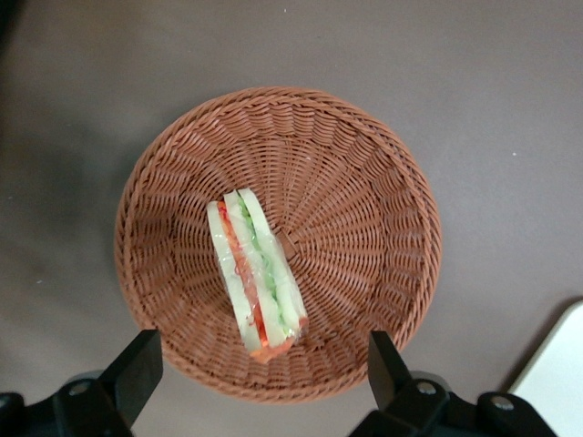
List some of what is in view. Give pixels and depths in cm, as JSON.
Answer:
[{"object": "sandwich", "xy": [258, 279], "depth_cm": 27.5}, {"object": "tray", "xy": [557, 382], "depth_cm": 39.0}, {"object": "basket", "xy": [365, 182], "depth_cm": 34.6}]

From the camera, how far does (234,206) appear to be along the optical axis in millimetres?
318

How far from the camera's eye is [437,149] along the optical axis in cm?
35.1

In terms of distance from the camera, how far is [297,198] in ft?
1.127

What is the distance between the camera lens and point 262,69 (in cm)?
34.0

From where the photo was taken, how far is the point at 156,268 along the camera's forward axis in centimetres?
34.5

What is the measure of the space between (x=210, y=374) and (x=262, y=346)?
0.395 ft

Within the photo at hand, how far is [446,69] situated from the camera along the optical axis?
0.339m

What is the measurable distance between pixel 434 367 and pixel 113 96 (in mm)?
441

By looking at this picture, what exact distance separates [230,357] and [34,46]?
0.356 metres

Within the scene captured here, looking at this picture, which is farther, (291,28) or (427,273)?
(291,28)

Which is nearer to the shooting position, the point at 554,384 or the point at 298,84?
the point at 298,84

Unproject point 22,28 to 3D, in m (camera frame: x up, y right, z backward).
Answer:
(0.184, -0.256, -0.333)

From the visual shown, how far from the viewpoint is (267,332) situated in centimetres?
25.3

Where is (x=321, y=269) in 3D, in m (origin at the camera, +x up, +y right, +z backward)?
(-0.046, 0.027, -0.354)

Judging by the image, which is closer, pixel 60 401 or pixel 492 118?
pixel 60 401

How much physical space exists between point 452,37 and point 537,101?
0.105 metres

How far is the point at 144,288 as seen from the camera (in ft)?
1.088
